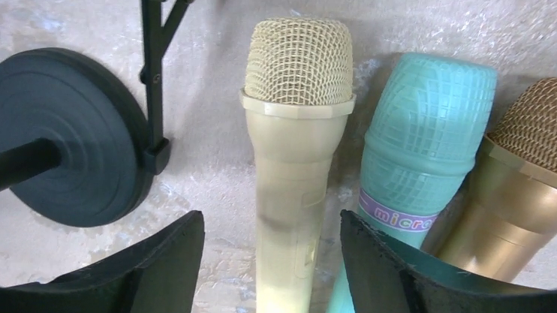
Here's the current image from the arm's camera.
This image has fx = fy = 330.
> If the hand keeps moving straight where it points, how far until the fingertips are level with the cream microphone @ (296,95)?
About 2.3 cm, forward only.
> which way to nudge the arm for the low clip stand @ (78,153), left or right
I'd say left.
> From the tips of the fingers, how far forward along the approach axis is the low clip stand @ (78,153)?
About 5.3 cm.
> Tell me whether the cream microphone @ (296,95) sits left of the fingers. Answer yes or no.
No.
